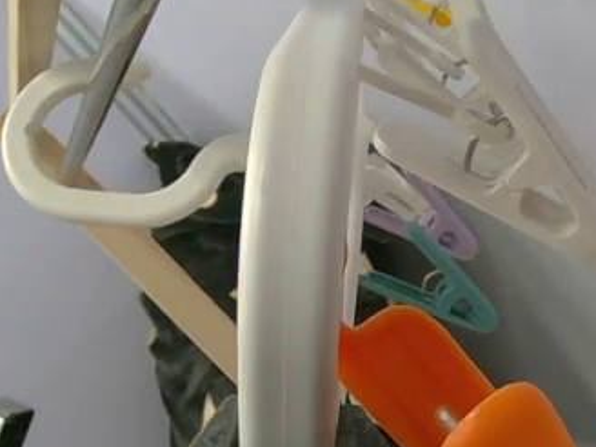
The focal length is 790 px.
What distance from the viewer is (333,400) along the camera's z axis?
0.352 ft

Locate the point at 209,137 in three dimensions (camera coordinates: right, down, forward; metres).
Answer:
(-0.101, -0.098, 0.936)

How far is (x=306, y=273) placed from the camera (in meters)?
0.104

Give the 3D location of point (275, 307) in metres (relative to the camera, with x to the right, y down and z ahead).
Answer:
(-0.003, 0.011, 0.105)

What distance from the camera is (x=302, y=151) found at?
0.343 feet

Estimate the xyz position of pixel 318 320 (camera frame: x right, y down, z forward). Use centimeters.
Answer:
(0.3, 1.3, 10.4)

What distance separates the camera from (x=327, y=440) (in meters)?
0.107

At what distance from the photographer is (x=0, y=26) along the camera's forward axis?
0.932 metres

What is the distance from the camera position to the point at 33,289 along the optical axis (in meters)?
0.895

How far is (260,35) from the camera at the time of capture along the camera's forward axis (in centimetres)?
73.3

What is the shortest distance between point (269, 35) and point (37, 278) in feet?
1.303

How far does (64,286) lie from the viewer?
90.8 cm

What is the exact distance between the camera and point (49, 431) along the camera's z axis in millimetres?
878
